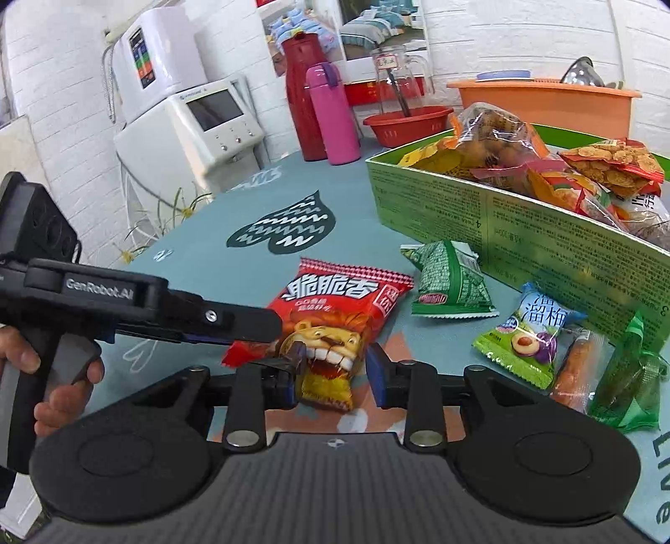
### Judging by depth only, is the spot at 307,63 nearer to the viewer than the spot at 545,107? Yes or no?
No

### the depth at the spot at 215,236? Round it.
Roughly 42 centimetres

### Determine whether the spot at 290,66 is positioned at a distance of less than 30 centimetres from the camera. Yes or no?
No

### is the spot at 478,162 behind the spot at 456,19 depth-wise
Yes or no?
No

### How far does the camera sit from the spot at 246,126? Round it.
Roughly 70 centimetres

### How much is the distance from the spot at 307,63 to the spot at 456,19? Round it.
Roughly 30 centimetres

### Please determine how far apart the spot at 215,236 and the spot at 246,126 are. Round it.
Roughly 42 centimetres

